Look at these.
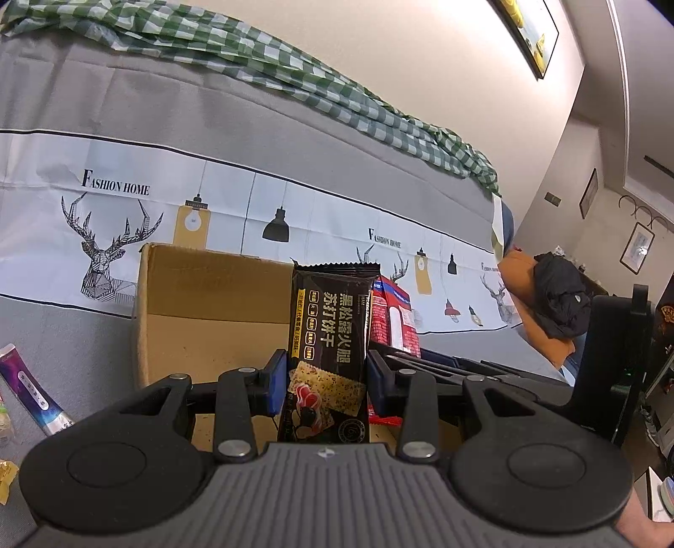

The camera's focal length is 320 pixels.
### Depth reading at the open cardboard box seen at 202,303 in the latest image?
Around 38.4cm

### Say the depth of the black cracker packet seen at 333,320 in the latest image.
Around 14.9cm

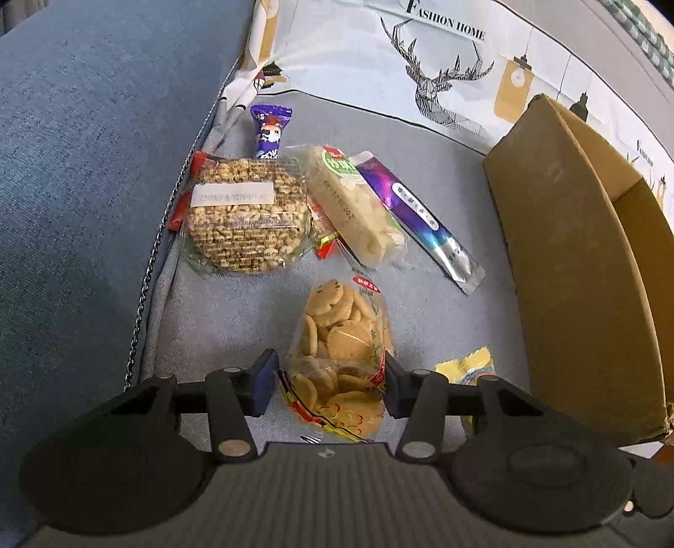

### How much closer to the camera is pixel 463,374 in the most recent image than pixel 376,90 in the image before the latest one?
62.5cm

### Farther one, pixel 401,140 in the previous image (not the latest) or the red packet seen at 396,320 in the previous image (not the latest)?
Pixel 401,140 in the previous image (not the latest)

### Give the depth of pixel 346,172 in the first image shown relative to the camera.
Around 67.4cm

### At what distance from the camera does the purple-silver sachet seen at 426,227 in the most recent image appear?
Around 26.0cm

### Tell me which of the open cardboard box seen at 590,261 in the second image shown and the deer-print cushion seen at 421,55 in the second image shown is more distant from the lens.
The deer-print cushion

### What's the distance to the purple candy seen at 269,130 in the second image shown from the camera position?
Around 23.7cm

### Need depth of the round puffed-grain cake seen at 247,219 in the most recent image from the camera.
Around 19.3cm

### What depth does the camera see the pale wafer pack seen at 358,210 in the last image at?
Around 21.6cm

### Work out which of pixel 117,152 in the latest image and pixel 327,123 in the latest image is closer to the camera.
Pixel 117,152 in the latest image

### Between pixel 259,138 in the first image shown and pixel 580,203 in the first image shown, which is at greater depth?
Pixel 580,203 in the first image shown

